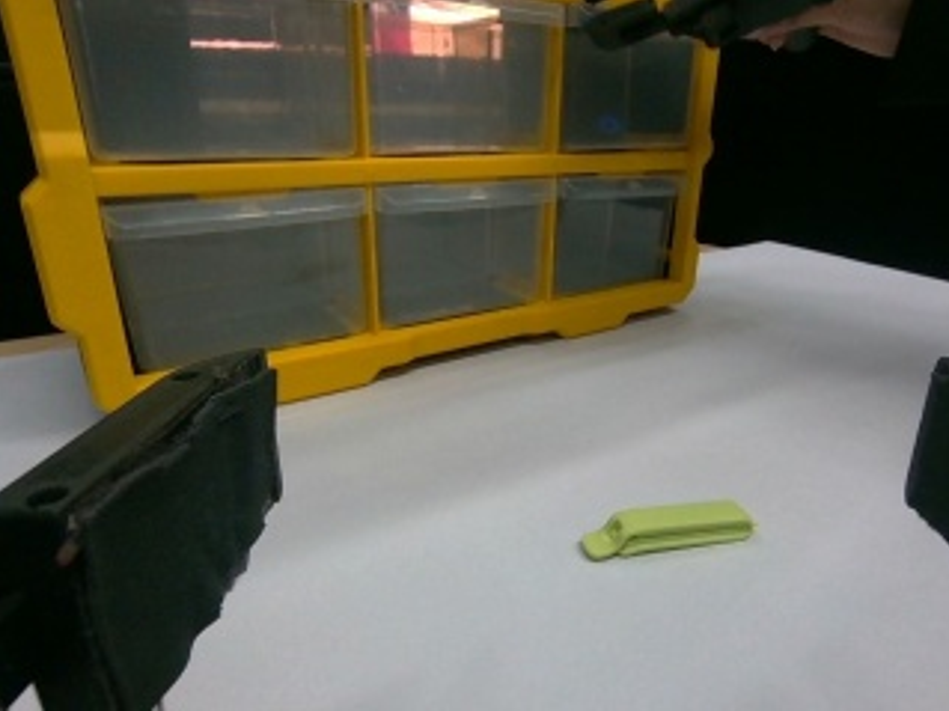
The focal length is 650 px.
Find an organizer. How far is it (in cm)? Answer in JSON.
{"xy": [379, 174], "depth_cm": 32.8}
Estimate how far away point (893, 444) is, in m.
0.317
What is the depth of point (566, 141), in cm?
39.7
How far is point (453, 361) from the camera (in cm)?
39.1
